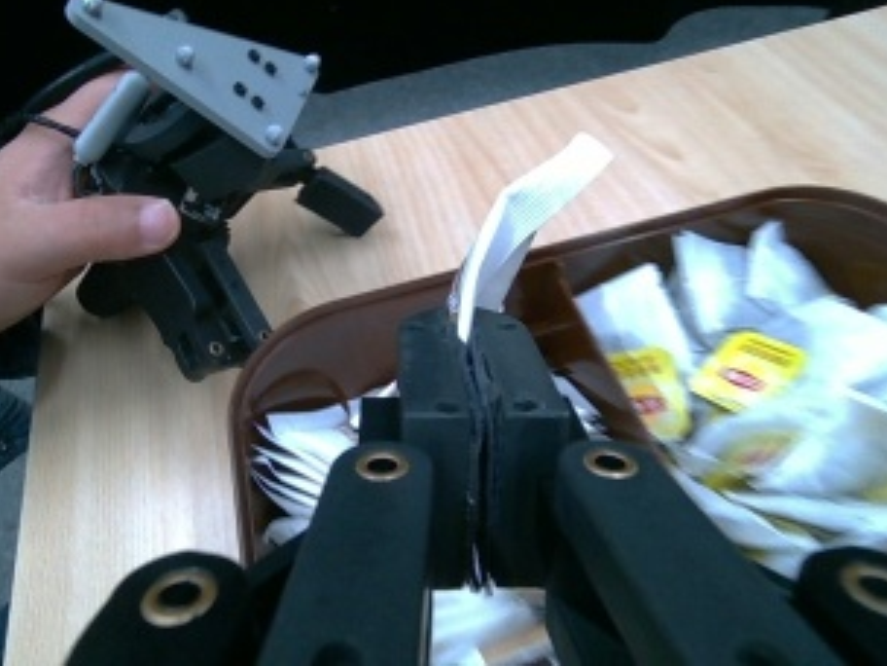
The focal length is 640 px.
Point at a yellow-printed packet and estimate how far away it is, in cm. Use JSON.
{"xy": [751, 366], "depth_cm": 21.3}
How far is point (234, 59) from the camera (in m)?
0.204
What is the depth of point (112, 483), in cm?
26.3
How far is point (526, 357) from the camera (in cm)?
9.0
